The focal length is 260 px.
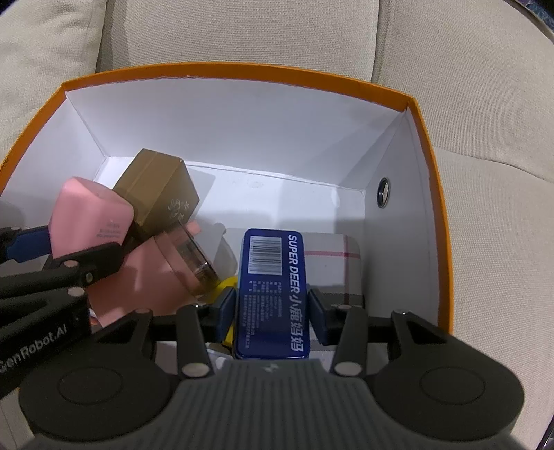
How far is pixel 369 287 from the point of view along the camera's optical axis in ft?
0.585

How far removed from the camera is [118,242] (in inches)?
5.02

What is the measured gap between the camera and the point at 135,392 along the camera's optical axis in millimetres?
43

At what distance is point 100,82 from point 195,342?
0.673 ft

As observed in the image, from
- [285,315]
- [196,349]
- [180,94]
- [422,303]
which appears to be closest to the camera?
[196,349]

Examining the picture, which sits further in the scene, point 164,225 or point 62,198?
point 164,225

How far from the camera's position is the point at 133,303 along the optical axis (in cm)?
13.2

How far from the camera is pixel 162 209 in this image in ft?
0.538

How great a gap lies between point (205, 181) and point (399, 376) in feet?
0.719

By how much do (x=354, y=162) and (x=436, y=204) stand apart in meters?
0.105

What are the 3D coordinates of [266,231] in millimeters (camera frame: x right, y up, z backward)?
(-8, 2, -152)

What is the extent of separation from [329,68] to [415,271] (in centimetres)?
24.7

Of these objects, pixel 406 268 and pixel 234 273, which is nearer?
pixel 406 268

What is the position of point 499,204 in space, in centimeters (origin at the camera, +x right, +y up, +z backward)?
(29.1, 3.9, -24.5)

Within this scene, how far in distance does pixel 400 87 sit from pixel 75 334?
1.185ft

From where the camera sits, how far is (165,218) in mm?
170

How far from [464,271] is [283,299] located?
19.8 centimetres

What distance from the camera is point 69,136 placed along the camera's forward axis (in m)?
0.170

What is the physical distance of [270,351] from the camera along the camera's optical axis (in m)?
0.115

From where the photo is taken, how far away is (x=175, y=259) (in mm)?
145

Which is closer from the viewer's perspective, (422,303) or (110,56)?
(422,303)

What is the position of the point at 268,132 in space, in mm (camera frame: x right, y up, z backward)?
(-8, 76, -182)

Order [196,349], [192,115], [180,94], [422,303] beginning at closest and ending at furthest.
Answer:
1. [196,349]
2. [422,303]
3. [180,94]
4. [192,115]
